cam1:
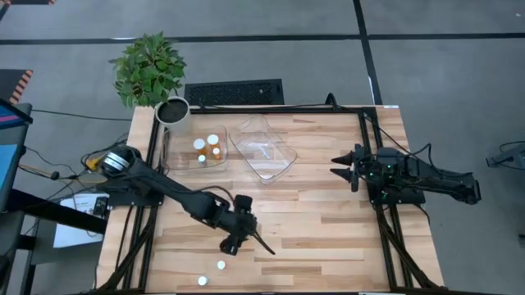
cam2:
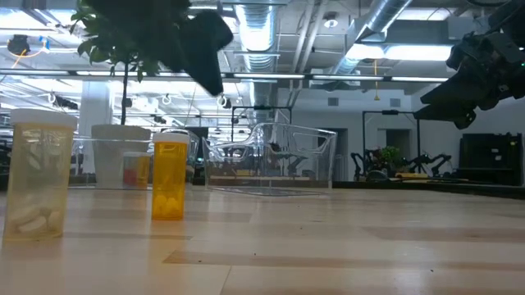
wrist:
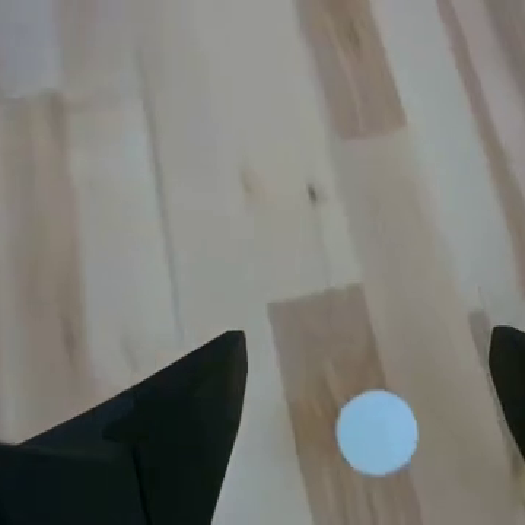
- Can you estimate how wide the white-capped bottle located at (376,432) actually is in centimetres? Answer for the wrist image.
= 2.8
